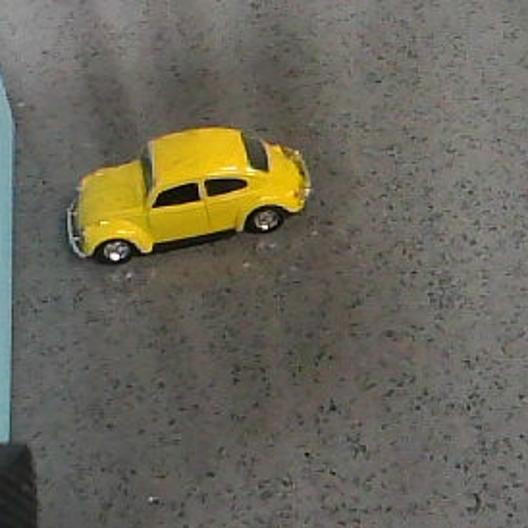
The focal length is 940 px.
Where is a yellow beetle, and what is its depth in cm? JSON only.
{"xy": [207, 182], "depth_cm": 41.2}
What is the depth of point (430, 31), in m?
0.534
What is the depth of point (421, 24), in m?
0.541
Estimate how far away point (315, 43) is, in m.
0.537
